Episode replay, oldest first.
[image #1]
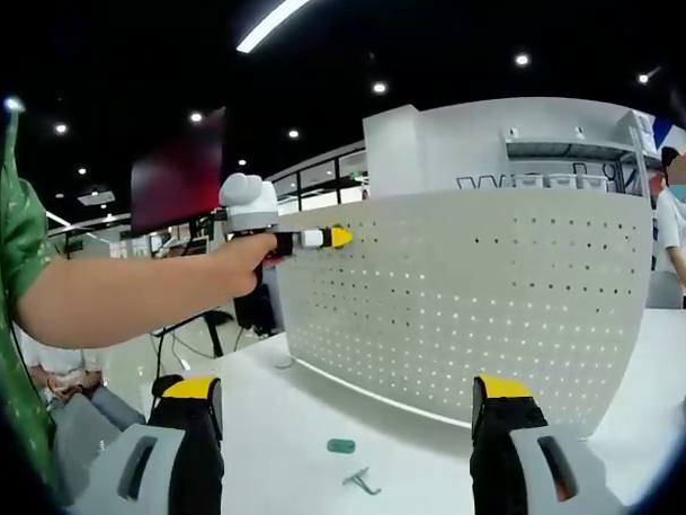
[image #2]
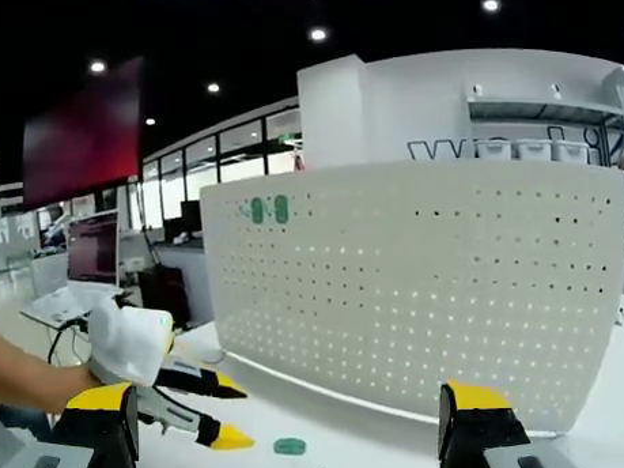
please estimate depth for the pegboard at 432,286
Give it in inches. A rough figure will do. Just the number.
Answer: 13
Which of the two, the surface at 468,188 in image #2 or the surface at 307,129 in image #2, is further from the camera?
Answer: surface at 307,129 in image #2
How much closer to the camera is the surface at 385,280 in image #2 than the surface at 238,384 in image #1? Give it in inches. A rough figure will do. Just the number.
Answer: 4
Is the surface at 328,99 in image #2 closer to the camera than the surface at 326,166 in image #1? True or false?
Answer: true
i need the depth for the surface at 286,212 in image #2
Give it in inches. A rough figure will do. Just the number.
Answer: 17
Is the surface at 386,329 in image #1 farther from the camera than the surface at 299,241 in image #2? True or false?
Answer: false
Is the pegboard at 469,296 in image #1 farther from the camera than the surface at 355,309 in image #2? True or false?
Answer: false
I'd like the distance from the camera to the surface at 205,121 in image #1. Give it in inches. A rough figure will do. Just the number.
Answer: 23
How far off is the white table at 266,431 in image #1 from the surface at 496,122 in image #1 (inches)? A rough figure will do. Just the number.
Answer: 120
